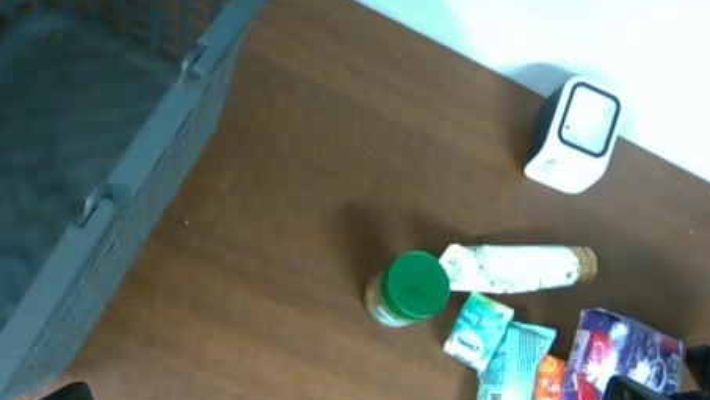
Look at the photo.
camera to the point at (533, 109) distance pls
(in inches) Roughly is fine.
approx. 29 inches

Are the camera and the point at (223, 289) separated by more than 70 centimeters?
no

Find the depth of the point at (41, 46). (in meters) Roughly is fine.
approx. 0.54 meters

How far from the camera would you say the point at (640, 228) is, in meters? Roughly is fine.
approx. 0.72 meters

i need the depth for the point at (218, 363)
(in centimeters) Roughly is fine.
approx. 50 centimeters

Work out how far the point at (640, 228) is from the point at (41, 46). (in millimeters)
approx. 782 millimeters

